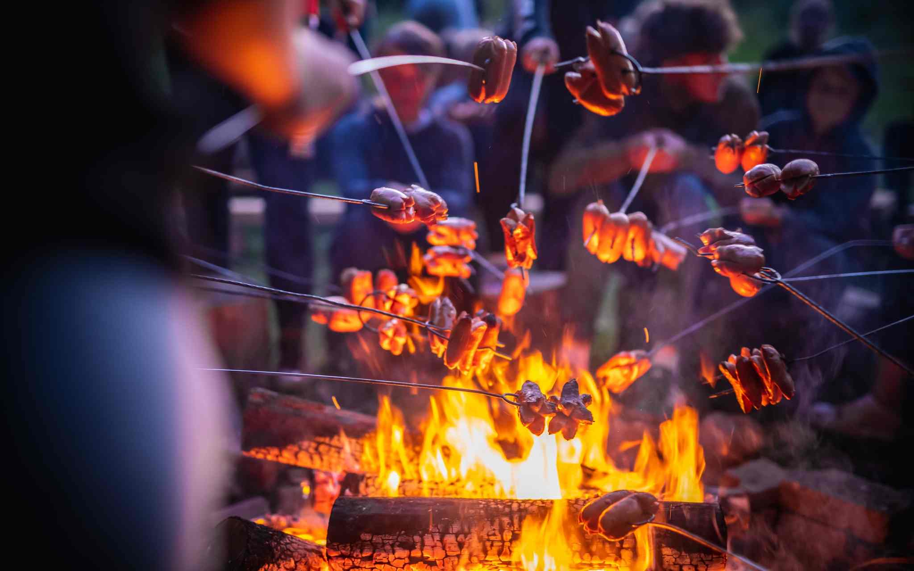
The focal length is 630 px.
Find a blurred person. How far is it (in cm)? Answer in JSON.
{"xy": [825, 224], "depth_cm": 191.9}
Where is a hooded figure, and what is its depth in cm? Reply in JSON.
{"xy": [831, 134], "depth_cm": 186.5}
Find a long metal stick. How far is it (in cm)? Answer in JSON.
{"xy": [758, 66], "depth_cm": 98.0}
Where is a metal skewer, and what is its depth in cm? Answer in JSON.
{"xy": [377, 382], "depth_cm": 92.7}
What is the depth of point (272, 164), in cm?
214.8
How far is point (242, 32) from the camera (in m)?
0.684
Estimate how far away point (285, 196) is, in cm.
218.4
